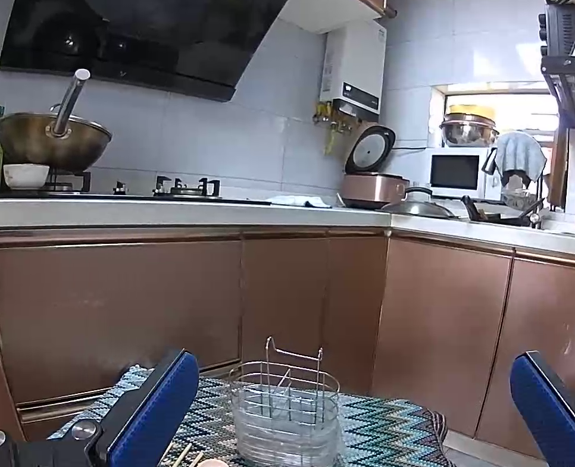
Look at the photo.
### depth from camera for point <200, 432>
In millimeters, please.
513 mm

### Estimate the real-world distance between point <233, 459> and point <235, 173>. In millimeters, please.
1186 mm

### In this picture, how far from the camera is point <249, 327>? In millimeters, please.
905 mm

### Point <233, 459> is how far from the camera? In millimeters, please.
456 mm

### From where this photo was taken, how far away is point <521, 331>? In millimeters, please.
893 mm

